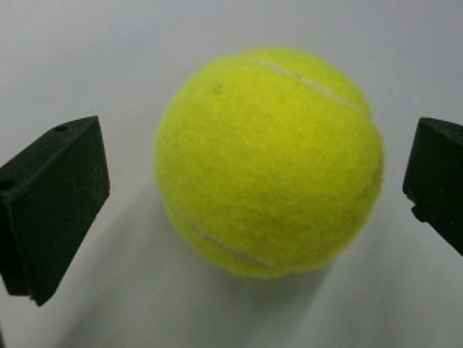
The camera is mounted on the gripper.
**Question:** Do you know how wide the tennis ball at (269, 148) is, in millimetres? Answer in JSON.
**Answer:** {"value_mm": 56}

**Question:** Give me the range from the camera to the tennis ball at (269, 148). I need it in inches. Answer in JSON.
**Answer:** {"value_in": 2.8}

